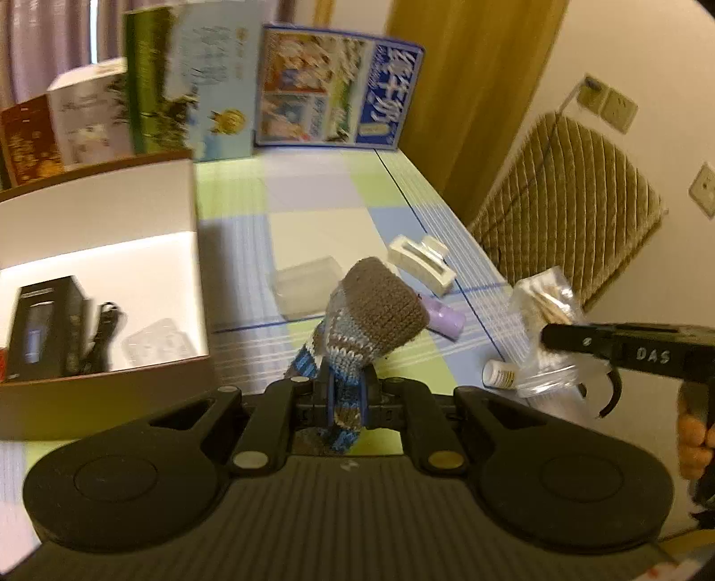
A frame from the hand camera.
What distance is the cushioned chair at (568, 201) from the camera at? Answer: roughly 67.5 cm
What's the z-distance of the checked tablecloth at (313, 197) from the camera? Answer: roughly 47.7 cm
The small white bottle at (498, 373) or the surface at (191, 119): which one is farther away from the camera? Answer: the surface at (191, 119)
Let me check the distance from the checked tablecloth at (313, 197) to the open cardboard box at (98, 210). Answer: roughly 30.0 cm
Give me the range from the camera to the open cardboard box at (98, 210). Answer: roughly 29.5 cm
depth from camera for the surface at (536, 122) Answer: roughly 70.4 cm
